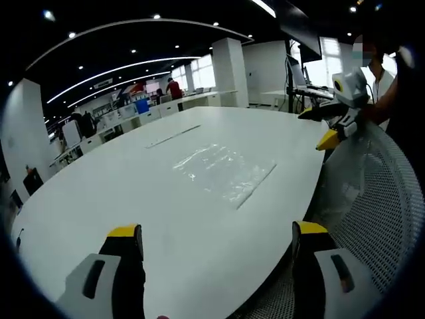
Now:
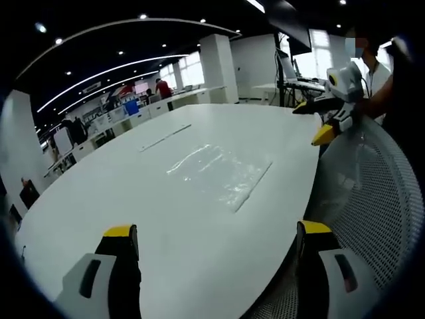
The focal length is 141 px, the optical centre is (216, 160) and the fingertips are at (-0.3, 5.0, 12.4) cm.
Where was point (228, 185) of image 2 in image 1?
[232, 183]
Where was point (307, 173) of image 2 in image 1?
[309, 176]
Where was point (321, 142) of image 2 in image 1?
[326, 147]
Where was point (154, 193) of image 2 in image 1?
[159, 189]
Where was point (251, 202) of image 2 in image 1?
[253, 200]
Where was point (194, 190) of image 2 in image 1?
[198, 187]
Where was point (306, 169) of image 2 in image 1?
[309, 172]
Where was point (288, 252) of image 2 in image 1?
[285, 252]
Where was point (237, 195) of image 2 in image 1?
[240, 193]
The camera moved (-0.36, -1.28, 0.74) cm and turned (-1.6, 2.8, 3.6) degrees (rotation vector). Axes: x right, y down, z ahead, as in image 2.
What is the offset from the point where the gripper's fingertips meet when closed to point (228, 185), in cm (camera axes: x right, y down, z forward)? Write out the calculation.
Same point in image 1: (232, 183)
Lens distortion: small
Corrected for the turn = (232, 183) rotated by (1.6, -2.8, -3.6) degrees = (226, 178)
Parallax in y = 178 - 185 = -7 px, too small to triangulate
Depth by eye: about 28.9 cm
Right of the camera = (x - centre x) * depth / focal length = (228 - 216) * 28.9 / 141 = 2.5 cm
Down from the camera = (y - centre y) * depth / focal length = (185 - 160) * 28.9 / 141 = 5.1 cm
From the fingertips = (right, down, depth) - fingertips = (2.5, 5.1, 28.9) - (-0.3, 5.0, 12.4) = (2.8, 0.1, 16.5) cm
Between the fingers? no
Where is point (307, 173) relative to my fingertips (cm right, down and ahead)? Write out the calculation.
Same point in image 1: (309, 176)
Lens distortion: too large to triangulate
Depth by eye: about 26.6 cm
Right of the camera: about 20.3 cm
Down from the camera: about 2.8 cm
From the fingertips = (right, down, depth) - fingertips = (20.3, 2.8, 26.6) - (-0.3, 5.0, 12.4) = (20.6, -2.2, 14.2) cm
Between the fingers? no
